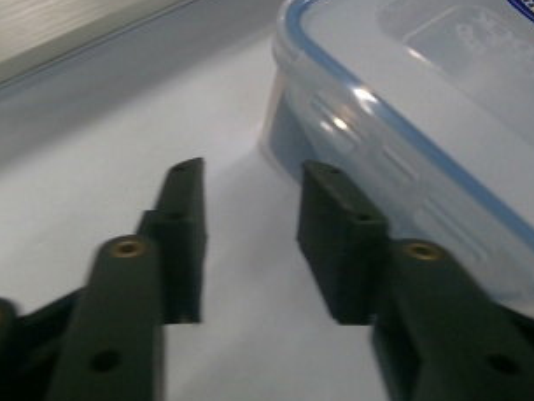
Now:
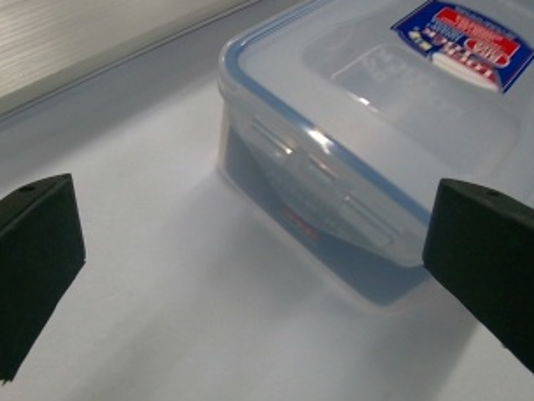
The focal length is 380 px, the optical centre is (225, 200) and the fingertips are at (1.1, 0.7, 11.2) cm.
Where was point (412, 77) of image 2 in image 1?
[519, 52]
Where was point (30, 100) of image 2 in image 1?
[56, 56]
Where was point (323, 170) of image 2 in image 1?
[398, 166]
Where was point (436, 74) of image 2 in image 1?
out of view
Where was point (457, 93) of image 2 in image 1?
out of view
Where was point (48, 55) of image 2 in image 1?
[77, 4]
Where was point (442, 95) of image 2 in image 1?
out of view
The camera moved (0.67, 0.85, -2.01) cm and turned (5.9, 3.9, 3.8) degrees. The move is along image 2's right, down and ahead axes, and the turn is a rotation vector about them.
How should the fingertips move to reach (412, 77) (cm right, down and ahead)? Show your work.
Match in image 1: (519, 52)
Lens distortion: small
Without the rotation = (519, 52) rotated by (-5.9, -3.9, -3.8) degrees = (462, 85)
Parallax in x = 462 - 412 = 50 px
Pixels from centre = 462 - 225 = 237 px
Depth = (focal length * move right - pixels from centre * move ahead) / parallax = (380 * 0.67 - 237 * (-2.01)) / 50 = (254.6 - (-476.37)) / 50 = 730.97 / 50 = 14.6 cm
Right of the camera = (x - centre x) * depth / focal length = (412 - 225) * 14.6 / 380 = 7.2 cm
Down from the camera = (y - centre y) * depth / focal length = (77 - 200) * 14.6 / 380 = -4.7 cm
Offset = (right, down, depth) - fingertips = (7.2, -4.7, 14.6) - (1.1, 0.7, 11.2) = (6.1, -5.4, 3.4) cm
Would the fingertips close on that exact spot? no
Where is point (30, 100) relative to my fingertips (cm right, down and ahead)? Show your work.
Match in image 1: (56, 56)
Lens distortion: small
Without the rotation = (56, 56) rotated by (-5.9, -3.9, -3.8) degrees = (22, 107)
Parallax in x = 22 - 30 = -8 px, too small to triangulate
Estimated depth: about 20.0 cm
Right of the camera = (x - centre x) * depth / focal length = (30 - 225) * 20.0 / 380 = -10.3 cm
Down from the camera = (y - centre y) * depth / focal length = (100 - 200) * 20.0 / 380 = -5.3 cm
Offset = (right, down, depth) - fingertips = (-10.3, -5.3, 20.0) - (1.1, 0.7, 11.2) = (-11.4, -6.0, 8.8) cm
Would the fingertips close on that exact spot? no
